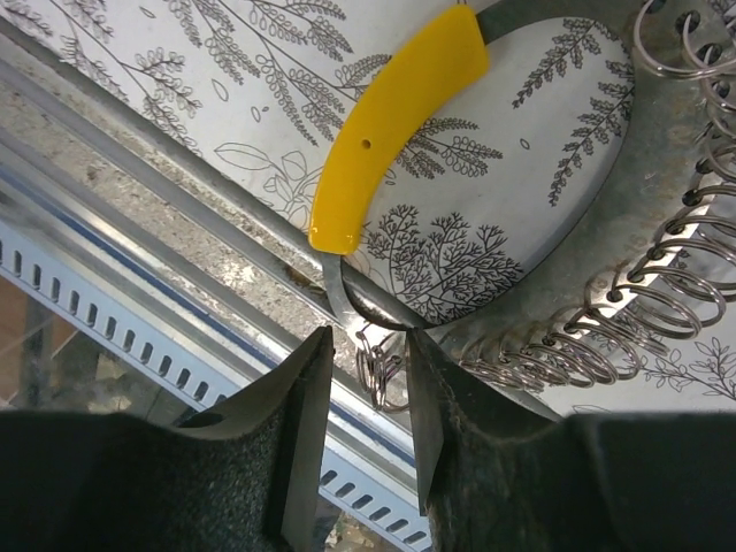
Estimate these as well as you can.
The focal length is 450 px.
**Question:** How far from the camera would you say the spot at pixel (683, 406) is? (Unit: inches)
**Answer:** 5.6

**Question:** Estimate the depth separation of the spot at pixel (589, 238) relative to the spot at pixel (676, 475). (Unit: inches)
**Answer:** 3.6

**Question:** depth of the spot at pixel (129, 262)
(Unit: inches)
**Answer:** 7.6

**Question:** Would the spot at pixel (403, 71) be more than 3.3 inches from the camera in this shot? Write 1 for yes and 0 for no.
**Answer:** 1

